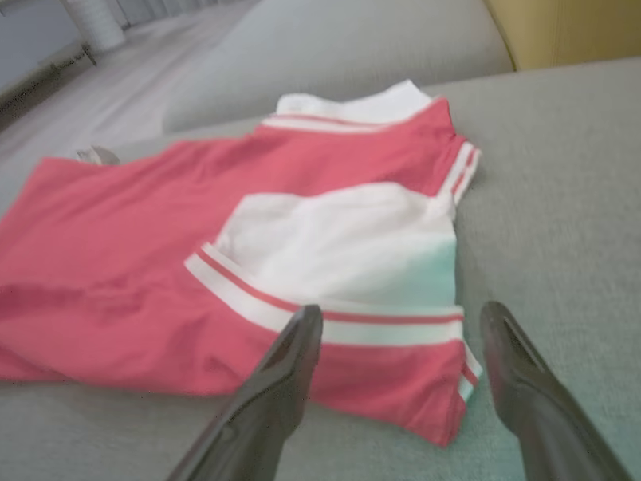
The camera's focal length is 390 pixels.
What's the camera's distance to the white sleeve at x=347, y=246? 18.5 cm.
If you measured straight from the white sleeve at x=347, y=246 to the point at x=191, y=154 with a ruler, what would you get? They're about 21.5 cm apart.
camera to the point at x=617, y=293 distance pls The camera is 15.7 cm from the point at x=617, y=293.
